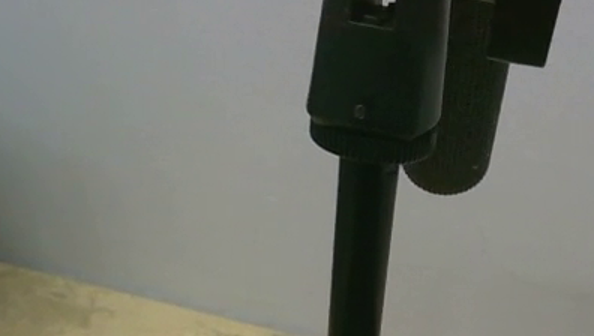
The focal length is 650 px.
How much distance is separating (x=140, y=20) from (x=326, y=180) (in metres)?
0.155

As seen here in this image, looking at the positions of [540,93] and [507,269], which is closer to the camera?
[540,93]

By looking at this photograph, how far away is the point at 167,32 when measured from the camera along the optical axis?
1.449 ft

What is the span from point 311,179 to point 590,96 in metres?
0.180

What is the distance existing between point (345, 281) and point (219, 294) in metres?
0.387

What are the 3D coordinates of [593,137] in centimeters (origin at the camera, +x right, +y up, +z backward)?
(16.8, 1.8, -35.3)

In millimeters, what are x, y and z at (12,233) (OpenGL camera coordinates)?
(-222, -54, -550)

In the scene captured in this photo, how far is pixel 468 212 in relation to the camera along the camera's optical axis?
1.297ft

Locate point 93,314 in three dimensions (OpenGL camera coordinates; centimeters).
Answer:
(-14.6, -10.8, -49.1)

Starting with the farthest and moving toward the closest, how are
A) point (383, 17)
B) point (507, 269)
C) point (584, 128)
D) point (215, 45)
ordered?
point (215, 45) > point (507, 269) > point (584, 128) > point (383, 17)

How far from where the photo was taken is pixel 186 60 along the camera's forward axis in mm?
442

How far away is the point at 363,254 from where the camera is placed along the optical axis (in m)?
0.111

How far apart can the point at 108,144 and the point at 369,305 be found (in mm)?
400

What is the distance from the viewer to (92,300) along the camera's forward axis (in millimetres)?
509

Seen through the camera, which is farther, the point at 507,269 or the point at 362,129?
the point at 507,269

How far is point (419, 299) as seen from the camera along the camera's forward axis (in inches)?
16.75

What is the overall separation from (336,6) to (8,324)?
0.454 meters

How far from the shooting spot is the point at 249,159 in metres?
0.446

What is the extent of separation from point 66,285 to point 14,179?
0.089 meters

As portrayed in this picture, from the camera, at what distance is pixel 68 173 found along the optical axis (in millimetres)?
510

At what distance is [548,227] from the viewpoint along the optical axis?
0.378 metres

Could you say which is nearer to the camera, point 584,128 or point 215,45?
point 584,128

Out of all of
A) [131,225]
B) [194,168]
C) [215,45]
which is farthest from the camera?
[131,225]
